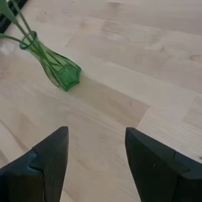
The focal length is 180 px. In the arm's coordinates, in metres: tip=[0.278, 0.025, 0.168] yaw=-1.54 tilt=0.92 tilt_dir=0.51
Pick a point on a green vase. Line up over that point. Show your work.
Green vase: pixel (60, 70)
Going straight down, the gripper lands at: (155, 161)
Error right in the image ≈ -0.137 m
Error up in the image ≈ 0.166 m
Image right, in the arm's axes = (cos(yaw), sin(yaw)) = (cos(-1.54), sin(-1.54)) = (0.031, -1.000)
Image up, in the arm's axes = (-sin(yaw), cos(yaw)) = (1.000, 0.031)
Move = error right × image right + error up × image up = -0.137 × (0.031, -1.000) + 0.166 × (1.000, 0.031) = (0.162, 0.142) m
Target = tip + move = (0.278, 0.025) + (0.162, 0.142) = (0.440, 0.167) m
Length of the move = √(0.162² + 0.142²) = 0.215 m
Lined up already (within 0.02 m)? 0.215 ≥ 0.02, so no
